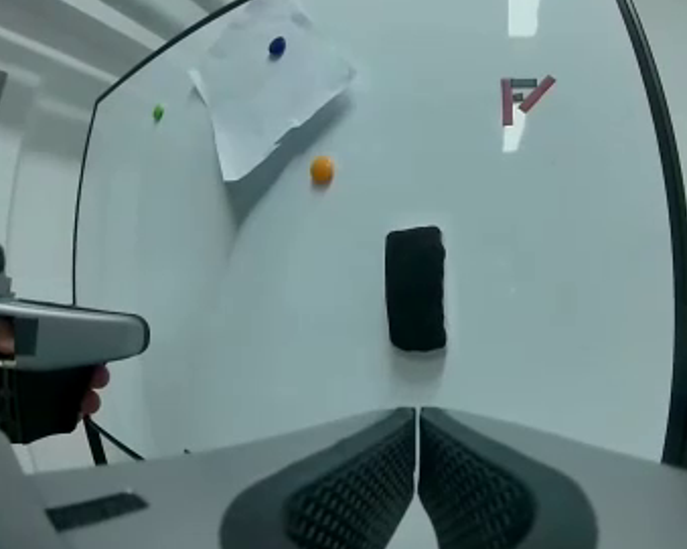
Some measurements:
(1) What distance separates point column 564, row 290 from the eraser at pixel column 414, row 290? Use millimetres.
Solution: 142
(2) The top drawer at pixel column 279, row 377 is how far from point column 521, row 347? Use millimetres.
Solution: Can't see any top drawer.
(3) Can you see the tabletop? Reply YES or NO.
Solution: NO.
